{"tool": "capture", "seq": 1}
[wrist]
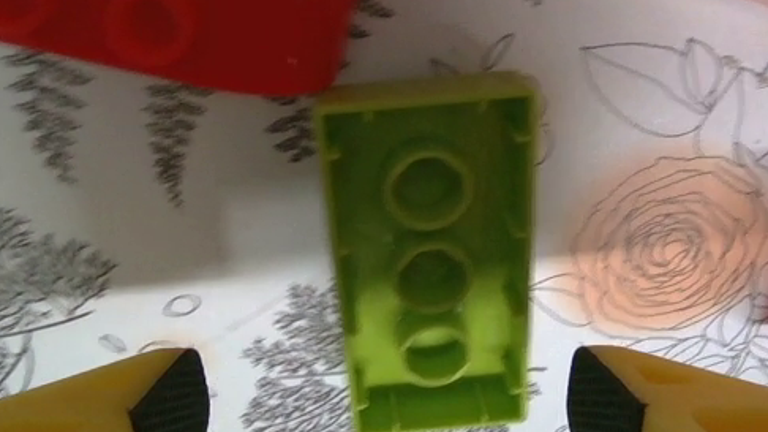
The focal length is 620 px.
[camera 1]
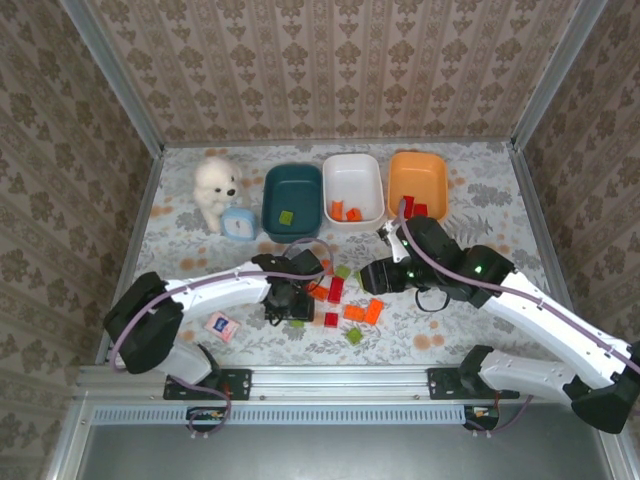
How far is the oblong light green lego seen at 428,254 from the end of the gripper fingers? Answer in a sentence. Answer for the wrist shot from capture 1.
The distance separating the oblong light green lego seen at 428,254 from the fingertips is 2.0 cm.

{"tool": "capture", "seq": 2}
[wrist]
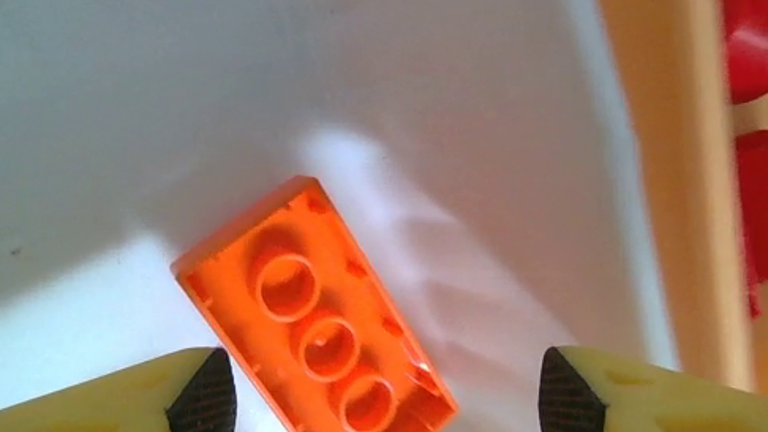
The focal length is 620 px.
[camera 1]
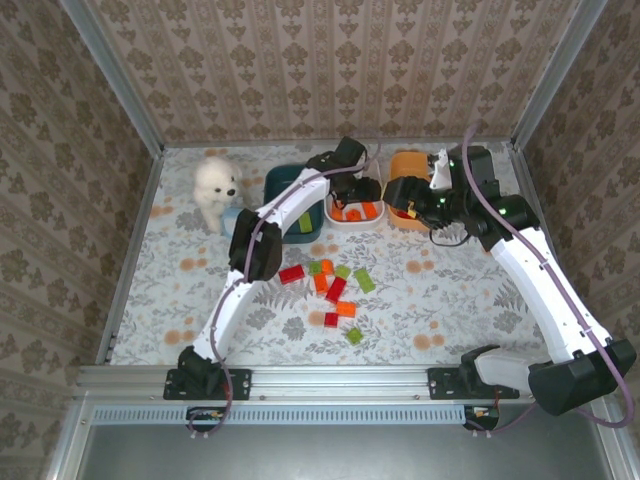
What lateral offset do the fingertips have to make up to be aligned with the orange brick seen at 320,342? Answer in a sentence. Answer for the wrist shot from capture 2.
The left-right offset of the orange brick seen at 320,342 with respect to the end effector is 1.3 cm to the left.

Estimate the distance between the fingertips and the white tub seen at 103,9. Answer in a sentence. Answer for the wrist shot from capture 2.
The straight-line distance between the gripper tips and the white tub seen at 103,9 is 8.1 cm.

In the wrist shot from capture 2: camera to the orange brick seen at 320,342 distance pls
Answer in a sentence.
The orange brick seen at 320,342 is at a depth of 12.5 cm.

